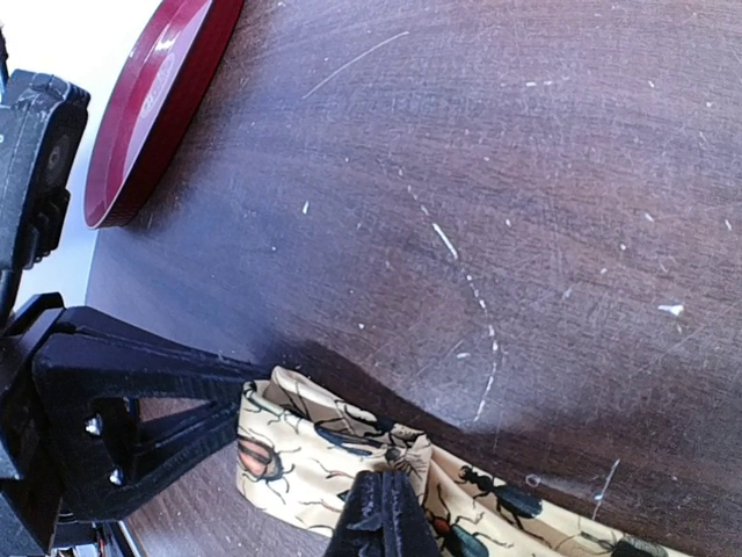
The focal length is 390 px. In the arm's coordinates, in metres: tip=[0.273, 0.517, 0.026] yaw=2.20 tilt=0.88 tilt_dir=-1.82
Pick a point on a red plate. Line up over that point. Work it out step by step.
Red plate: at (171, 64)
Where the gripper would land: (407, 478)
Gap right in the picture: about -0.269 m
Gap up in the picture: about 0.326 m
Picture right, in the arm's axes = (cos(yaw), sin(yaw)) = (cos(2.20), sin(2.20)) = (-0.589, 0.808)
Picture up, in the arm's axes = (-sin(yaw), cos(yaw)) = (-0.808, -0.589)
Move = gap right * picture right + gap up * picture up = -0.269 * (-0.589, 0.808) + 0.326 * (-0.808, -0.589) = (-0.105, -0.409) m
Target = tip + move = (0.273, 0.517) + (-0.105, -0.409) = (0.168, 0.108) m
Distance to move = sqrt((-0.105)^2 + (-0.409)^2) = 0.422 m
Lined up before the move (within 0.02 m)? 0.422 >= 0.02, so no
